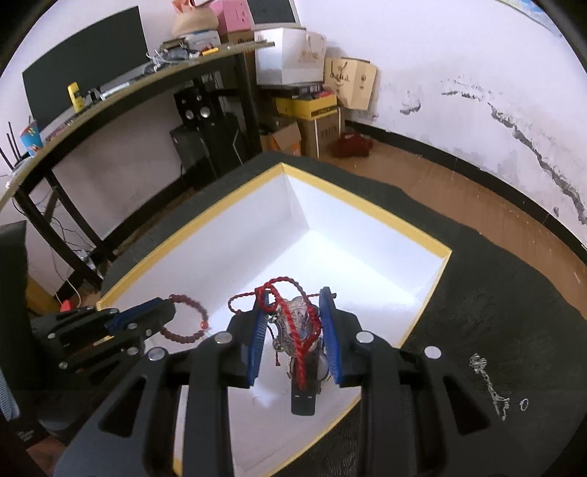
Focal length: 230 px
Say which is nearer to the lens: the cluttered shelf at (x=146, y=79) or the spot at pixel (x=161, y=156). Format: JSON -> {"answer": "cluttered shelf at (x=146, y=79)"}
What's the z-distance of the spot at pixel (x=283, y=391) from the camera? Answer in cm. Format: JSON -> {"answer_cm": 20.8}
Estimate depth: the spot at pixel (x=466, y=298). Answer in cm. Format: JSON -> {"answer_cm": 24.5}
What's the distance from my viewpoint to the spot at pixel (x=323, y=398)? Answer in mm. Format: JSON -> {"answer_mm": 198}
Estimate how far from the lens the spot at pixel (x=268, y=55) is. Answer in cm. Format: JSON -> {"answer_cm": 86.5}
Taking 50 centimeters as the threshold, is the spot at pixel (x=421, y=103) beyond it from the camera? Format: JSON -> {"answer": true}
